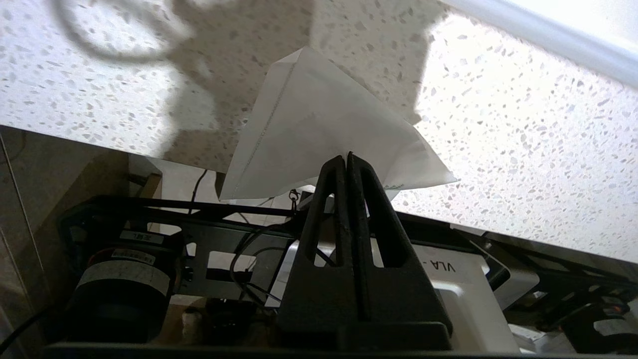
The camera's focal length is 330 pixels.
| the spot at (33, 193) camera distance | 70.9 cm |
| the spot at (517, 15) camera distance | 15.7 cm |
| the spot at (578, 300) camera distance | 50.6 cm |
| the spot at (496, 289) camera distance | 46.2 cm |
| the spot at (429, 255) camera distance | 41.4 cm |
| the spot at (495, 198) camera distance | 24.1 cm |
